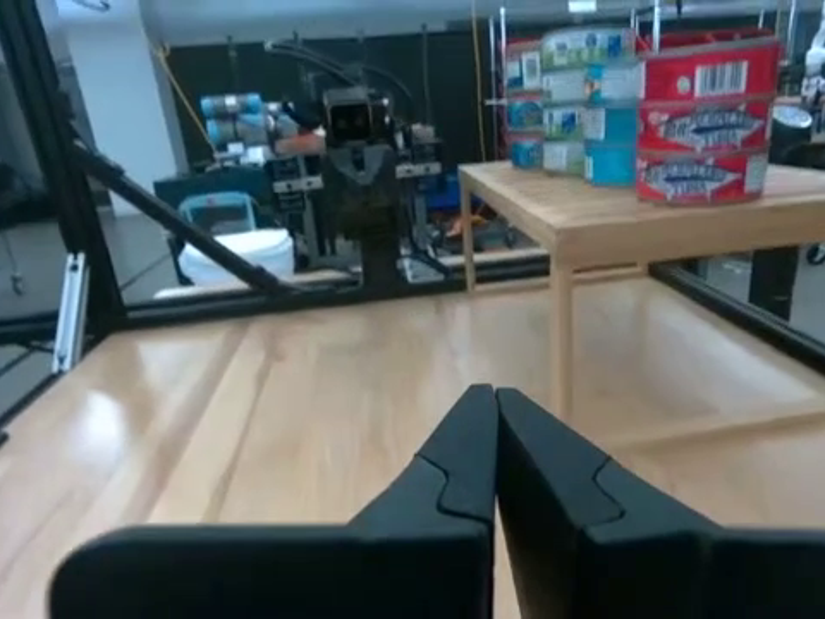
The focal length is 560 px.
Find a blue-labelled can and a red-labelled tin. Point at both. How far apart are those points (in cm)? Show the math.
Blue-labelled can: pixel (609, 157), depth ≈ 44.8 cm
Red-labelled tin: pixel (686, 179), depth ≈ 35.6 cm
Gap across the image ≈ 4.6 cm
Depth gap = 44.8 - 35.6 = 9.2 cm
Straight-line distance = sqrt(gap across the image^2 + depth gap^2) = sqrt(4.6^2 + 9.2^2) = 10.3 cm
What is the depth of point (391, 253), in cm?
73.7
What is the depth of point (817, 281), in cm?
283.9
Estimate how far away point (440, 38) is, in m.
4.295
